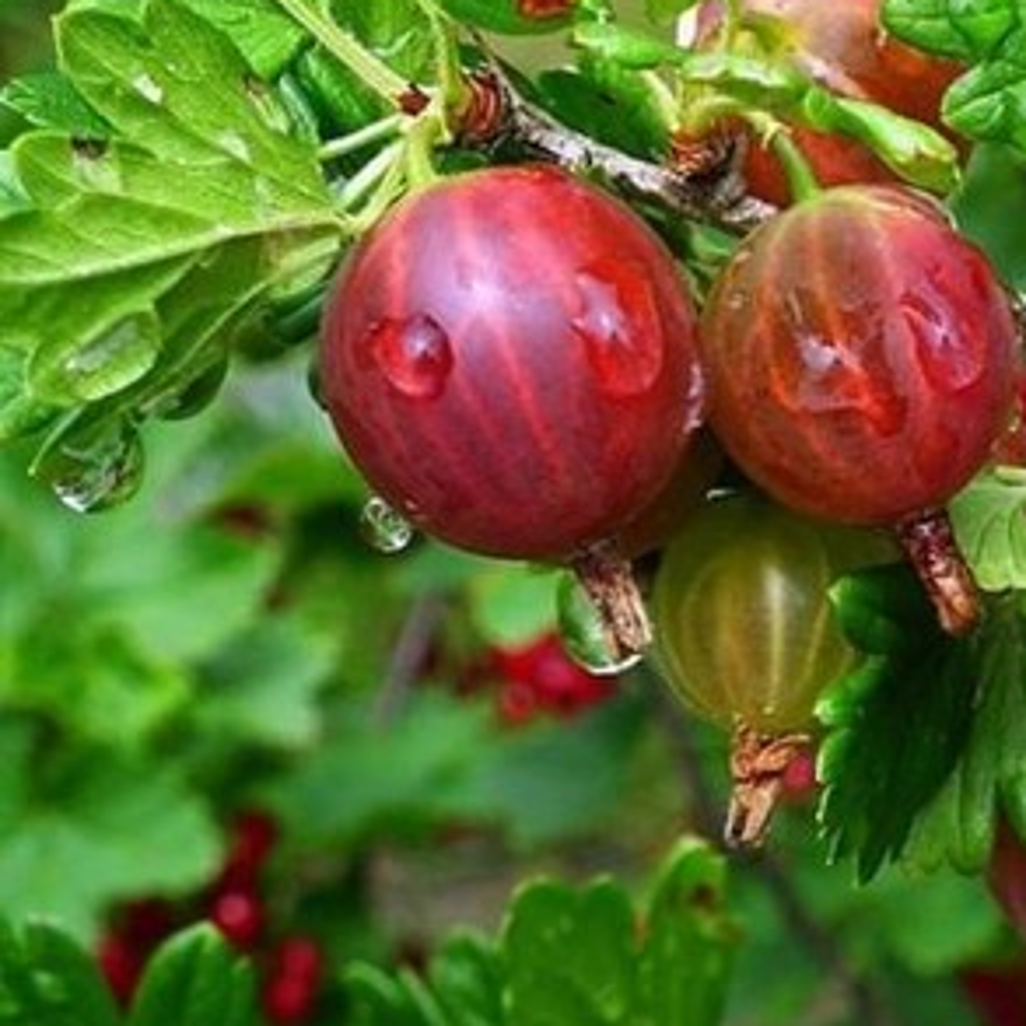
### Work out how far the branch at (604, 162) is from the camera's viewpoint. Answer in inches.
11.0

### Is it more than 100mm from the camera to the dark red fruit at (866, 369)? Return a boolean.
True

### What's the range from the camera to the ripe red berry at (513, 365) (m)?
0.260

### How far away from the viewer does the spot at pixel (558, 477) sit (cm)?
26.1

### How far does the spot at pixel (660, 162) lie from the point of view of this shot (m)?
0.280

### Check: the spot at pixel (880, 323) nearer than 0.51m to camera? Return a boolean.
True

